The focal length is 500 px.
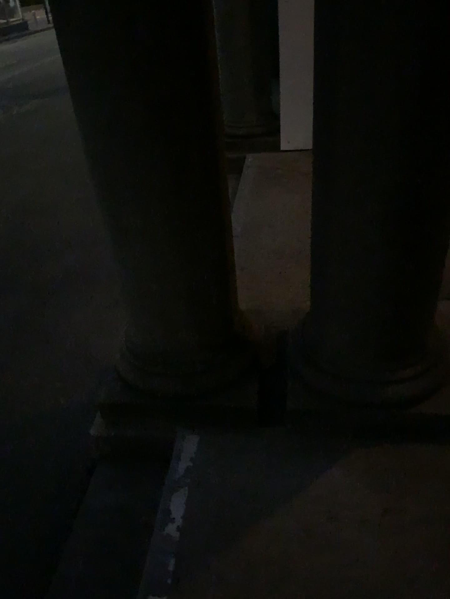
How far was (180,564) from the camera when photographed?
138 centimetres

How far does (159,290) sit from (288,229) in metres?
1.54

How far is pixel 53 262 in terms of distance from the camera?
11.1 feet

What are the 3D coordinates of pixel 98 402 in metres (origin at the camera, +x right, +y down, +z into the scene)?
(-0.49, 0.42, 1.92)

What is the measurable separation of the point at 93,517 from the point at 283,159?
298cm

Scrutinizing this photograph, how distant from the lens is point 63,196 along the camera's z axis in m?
4.43

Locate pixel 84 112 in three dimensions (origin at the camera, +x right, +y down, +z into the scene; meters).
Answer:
(-0.37, -0.49, 1.33)

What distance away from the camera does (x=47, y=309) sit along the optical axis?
289 centimetres

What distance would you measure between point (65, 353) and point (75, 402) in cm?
38

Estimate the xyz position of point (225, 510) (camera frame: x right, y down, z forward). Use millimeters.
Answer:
(3, 657, 1500)

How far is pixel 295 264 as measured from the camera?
2596 mm

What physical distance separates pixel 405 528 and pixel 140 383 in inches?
37.7

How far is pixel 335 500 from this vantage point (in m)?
1.49

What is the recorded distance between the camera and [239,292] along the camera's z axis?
2432 millimetres

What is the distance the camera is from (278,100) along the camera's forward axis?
4.08m

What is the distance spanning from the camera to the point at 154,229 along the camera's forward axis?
4.74 feet
